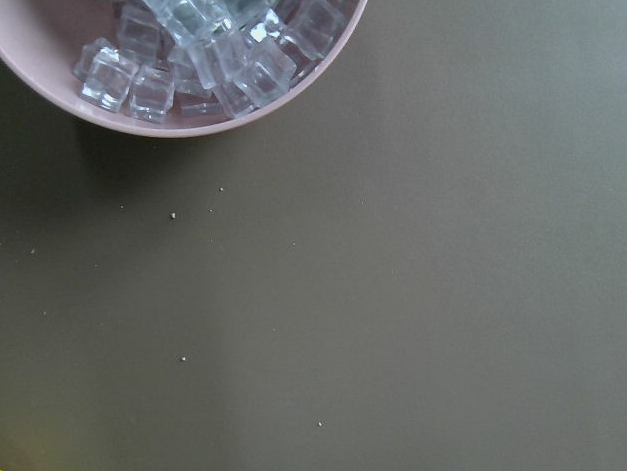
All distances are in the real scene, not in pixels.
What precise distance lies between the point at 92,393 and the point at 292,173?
0.207 meters

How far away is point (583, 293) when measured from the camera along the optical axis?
1.070 ft

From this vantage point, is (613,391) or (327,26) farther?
(613,391)

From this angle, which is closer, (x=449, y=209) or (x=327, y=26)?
(x=327, y=26)

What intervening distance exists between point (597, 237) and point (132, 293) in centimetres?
32.5

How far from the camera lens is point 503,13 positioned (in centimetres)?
31.1

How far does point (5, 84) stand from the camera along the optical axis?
307 mm

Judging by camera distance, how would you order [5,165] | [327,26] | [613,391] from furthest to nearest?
[613,391], [5,165], [327,26]

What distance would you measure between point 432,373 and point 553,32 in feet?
0.815

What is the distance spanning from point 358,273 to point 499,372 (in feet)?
0.405

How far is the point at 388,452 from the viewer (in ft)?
1.087

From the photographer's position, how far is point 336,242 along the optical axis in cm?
31.9

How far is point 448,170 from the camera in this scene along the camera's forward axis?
317 mm

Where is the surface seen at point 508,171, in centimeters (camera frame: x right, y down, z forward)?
(13.4, -4.4, 31.8)

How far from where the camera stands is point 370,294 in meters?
0.322

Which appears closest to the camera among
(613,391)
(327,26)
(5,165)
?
(327,26)

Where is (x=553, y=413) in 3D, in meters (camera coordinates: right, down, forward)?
(0.172, 0.128, 0.332)

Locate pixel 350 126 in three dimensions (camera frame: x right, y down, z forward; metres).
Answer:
(0.025, -0.074, 0.313)

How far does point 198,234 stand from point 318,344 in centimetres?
11.3

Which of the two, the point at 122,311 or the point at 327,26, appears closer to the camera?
the point at 327,26

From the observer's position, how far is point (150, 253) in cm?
31.6

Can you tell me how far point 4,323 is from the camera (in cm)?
31.7

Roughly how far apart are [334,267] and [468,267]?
0.093 m
